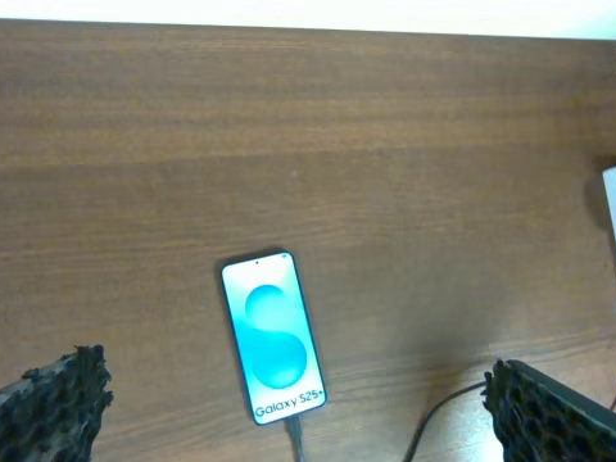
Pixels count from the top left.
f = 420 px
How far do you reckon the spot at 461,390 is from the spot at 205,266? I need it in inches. 12.3 in
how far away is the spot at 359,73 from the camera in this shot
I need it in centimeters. 49.0 cm
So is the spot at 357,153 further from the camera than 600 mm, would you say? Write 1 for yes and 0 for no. 0
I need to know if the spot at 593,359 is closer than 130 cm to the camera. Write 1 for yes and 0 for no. 1
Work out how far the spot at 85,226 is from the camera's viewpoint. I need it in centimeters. 38.8 cm
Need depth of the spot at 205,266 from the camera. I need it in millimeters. 412 mm
